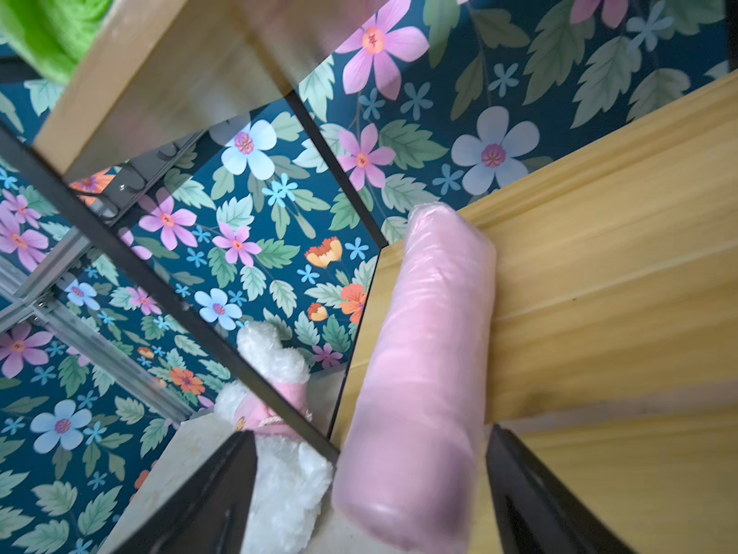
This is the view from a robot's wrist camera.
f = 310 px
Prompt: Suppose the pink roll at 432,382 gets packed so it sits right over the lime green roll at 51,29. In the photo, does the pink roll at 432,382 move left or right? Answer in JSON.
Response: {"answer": "left"}

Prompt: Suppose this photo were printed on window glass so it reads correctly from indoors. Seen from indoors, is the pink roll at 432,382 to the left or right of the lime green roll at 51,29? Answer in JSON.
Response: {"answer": "right"}

